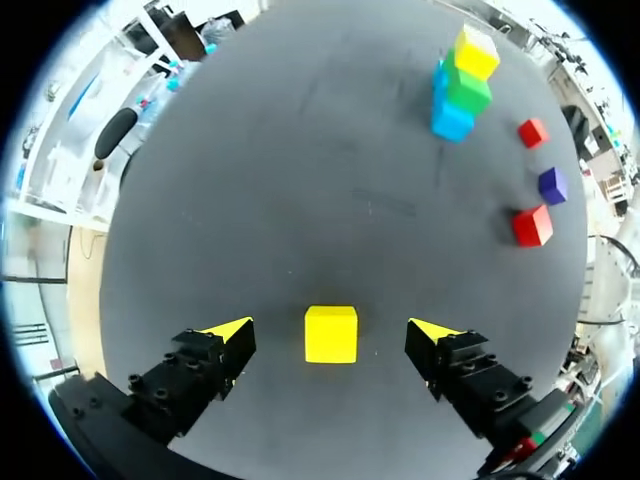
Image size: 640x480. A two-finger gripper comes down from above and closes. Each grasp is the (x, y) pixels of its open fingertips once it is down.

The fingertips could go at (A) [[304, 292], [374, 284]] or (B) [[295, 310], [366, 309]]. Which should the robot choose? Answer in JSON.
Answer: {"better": "B", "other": "slips"}

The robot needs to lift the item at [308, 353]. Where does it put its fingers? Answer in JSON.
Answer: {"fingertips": [[295, 328], [369, 329]]}

